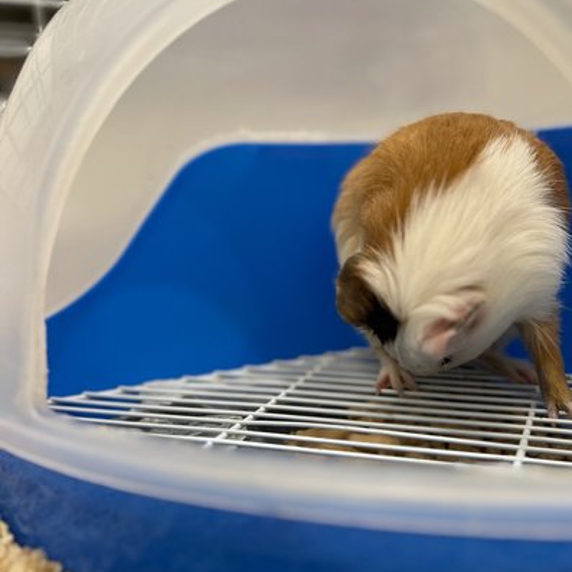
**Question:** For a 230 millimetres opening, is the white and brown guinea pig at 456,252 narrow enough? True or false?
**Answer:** true

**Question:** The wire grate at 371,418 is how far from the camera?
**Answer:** 569 millimetres

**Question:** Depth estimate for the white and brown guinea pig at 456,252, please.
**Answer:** 539 millimetres

